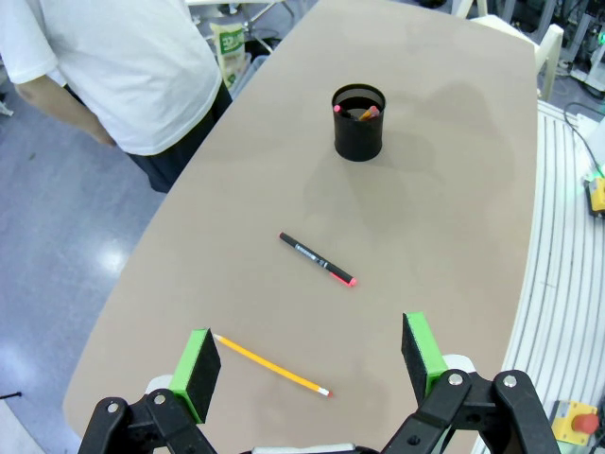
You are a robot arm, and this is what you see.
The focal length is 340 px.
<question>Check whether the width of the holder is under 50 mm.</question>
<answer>No</answer>
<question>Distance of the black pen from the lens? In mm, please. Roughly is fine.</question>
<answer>489 mm</answer>
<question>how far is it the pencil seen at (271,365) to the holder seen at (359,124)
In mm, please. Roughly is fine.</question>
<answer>362 mm</answer>
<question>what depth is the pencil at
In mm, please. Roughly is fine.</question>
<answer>436 mm</answer>
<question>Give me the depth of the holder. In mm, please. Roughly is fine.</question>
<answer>481 mm</answer>
